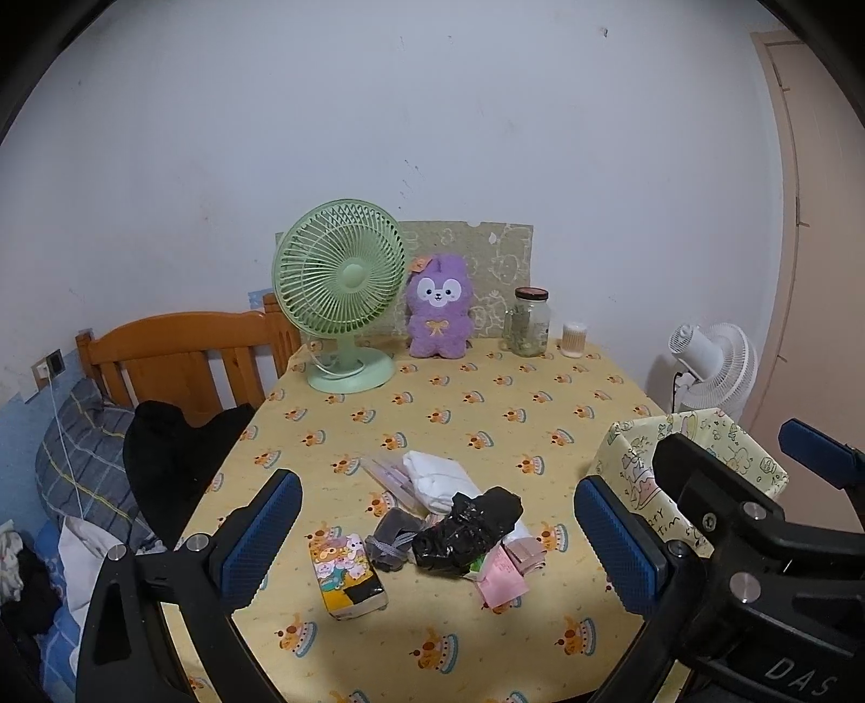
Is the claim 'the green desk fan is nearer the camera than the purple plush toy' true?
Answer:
yes
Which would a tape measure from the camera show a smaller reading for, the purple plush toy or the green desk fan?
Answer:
the green desk fan
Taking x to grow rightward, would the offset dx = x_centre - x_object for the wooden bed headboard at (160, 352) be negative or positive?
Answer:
positive
